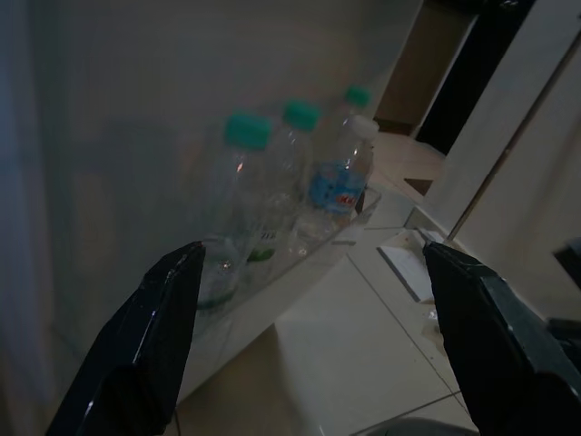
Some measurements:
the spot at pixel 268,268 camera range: 0.341 metres
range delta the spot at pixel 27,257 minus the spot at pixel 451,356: 0.089 metres
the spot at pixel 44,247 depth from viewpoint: 0.182 metres
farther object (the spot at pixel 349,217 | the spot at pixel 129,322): the spot at pixel 349,217
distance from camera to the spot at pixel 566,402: 0.061 metres
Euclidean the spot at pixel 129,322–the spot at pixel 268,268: 0.271 metres
